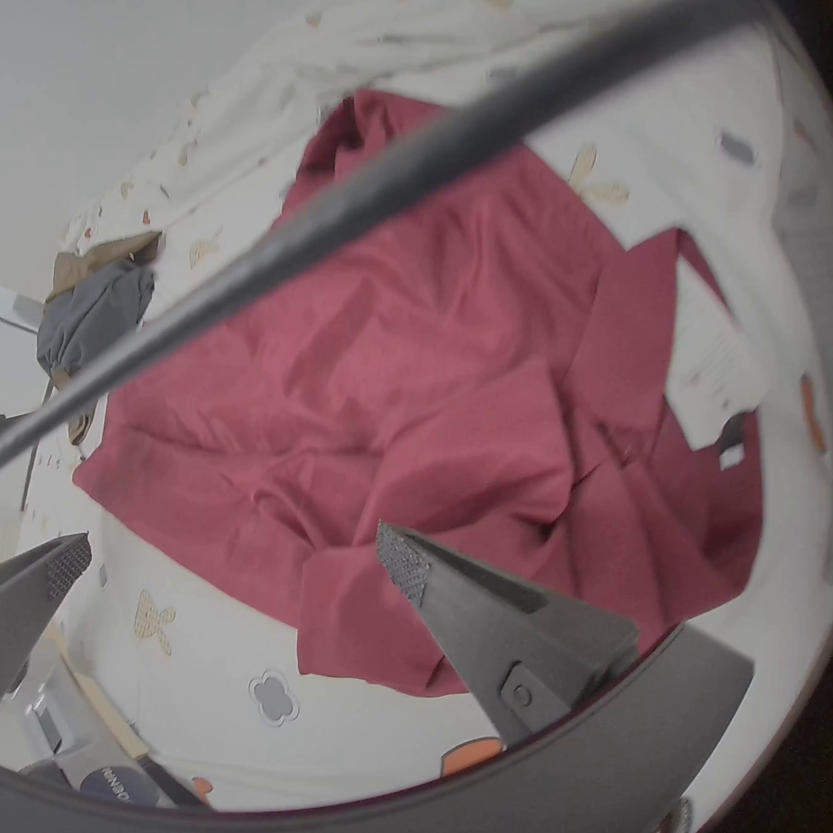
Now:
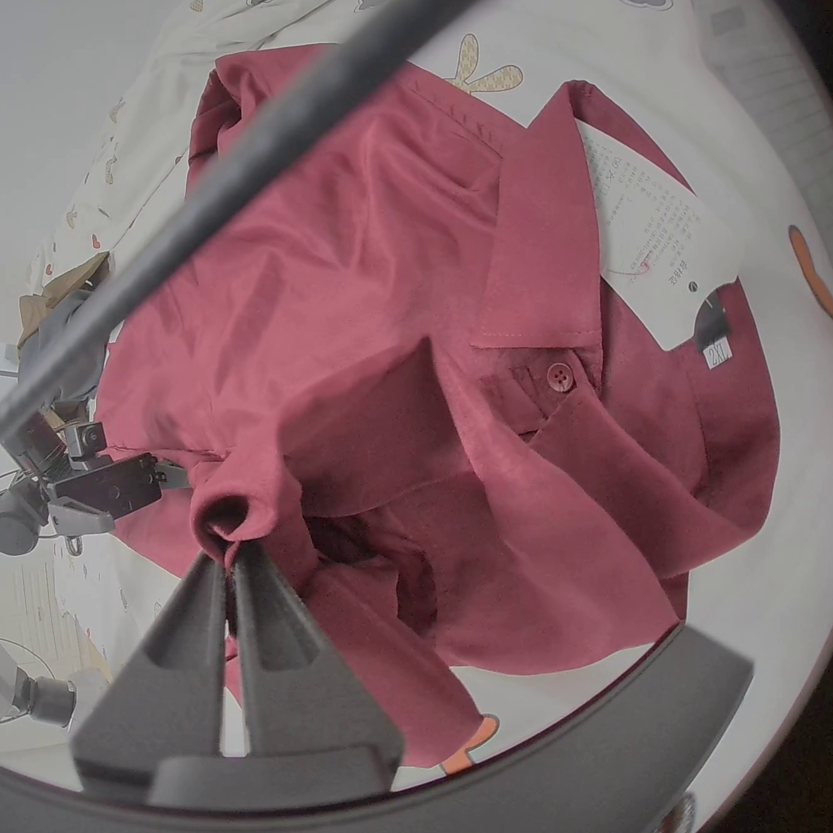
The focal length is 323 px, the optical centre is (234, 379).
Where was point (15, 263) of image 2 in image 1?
[53, 218]
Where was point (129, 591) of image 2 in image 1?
[113, 570]
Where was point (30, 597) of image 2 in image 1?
out of view
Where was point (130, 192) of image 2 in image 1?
[200, 180]
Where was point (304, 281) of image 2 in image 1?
[398, 314]
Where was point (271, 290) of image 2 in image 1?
[360, 314]
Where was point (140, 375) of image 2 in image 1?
[179, 361]
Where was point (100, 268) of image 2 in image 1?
[149, 245]
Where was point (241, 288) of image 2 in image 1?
[326, 304]
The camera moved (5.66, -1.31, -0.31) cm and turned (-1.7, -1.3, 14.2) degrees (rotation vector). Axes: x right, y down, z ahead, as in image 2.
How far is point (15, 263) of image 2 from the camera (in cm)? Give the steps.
Same point in image 1: (53, 218)
Lens distortion: too large to triangulate
Estimated depth ≈ 127.3 cm
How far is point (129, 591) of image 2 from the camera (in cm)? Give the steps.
Same point in image 1: (113, 570)
Lens distortion: too large to triangulate
Estimated depth ≈ 39.7 cm
